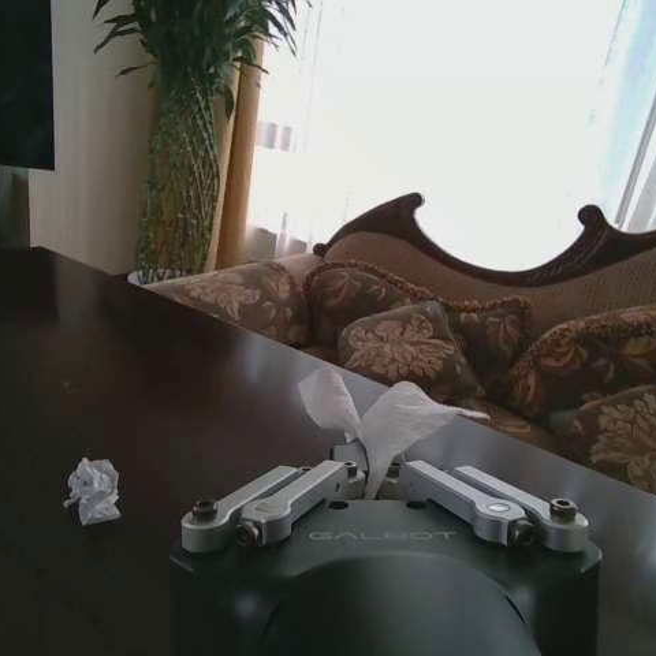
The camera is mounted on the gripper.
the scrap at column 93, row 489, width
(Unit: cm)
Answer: Best guess: 3.1 cm.
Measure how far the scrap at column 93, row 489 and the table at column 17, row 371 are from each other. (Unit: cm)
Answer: About 21.7 cm.
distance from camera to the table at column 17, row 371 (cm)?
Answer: Approximately 49.2 cm.
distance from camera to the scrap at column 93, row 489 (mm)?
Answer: Roughly 341 mm.
